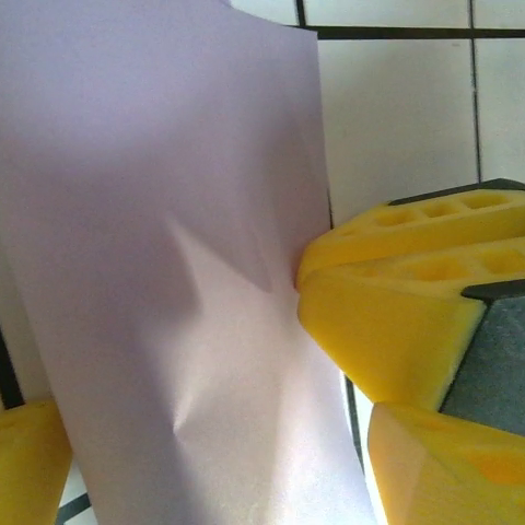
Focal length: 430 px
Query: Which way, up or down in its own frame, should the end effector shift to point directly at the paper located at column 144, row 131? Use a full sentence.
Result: To aim directly at the paper located at column 144, row 131, the end effector must shift, in its own frame, up.
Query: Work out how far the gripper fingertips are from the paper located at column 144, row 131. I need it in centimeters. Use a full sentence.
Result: From the fingertips, the distance to the paper located at column 144, row 131 comes to 7cm.
